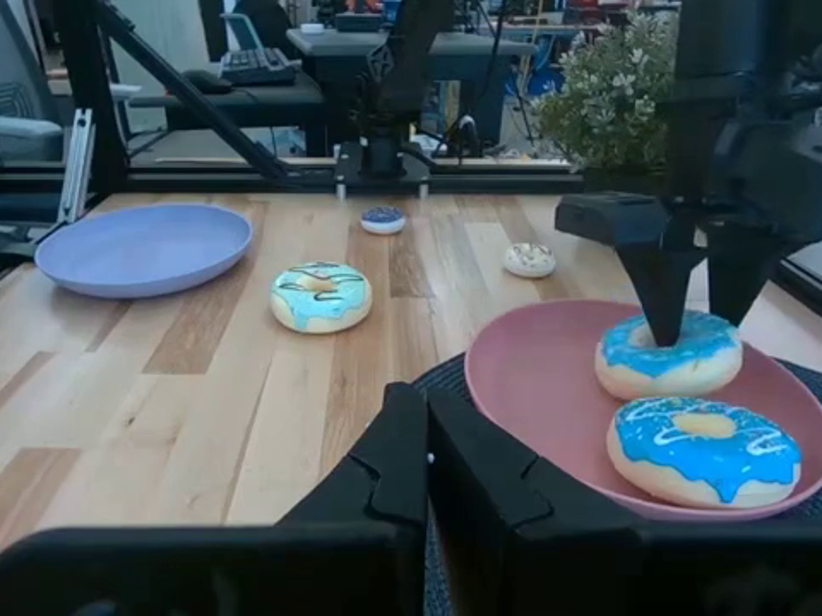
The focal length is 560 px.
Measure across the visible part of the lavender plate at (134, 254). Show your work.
Real size ~ 18.7 cm
Edge pixels: (36, 264), (251, 240)
Size in the image = sqrt((251 - 36)**2 + (264 - 240)**2) = 216 px
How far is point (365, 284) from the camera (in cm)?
44.2
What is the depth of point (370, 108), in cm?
68.9
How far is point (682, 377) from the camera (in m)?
0.313
